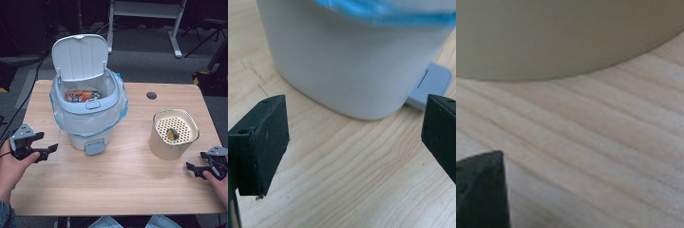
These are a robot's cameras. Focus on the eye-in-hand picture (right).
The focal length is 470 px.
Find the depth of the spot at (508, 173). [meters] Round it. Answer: About 0.11 m.
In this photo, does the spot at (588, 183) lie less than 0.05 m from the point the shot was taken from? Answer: No.
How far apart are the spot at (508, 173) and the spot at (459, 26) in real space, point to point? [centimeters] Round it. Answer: About 4 cm.
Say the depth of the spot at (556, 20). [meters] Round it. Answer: About 0.11 m.
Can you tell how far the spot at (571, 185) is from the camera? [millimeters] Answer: About 109 mm.
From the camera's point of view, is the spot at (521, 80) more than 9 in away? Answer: No.
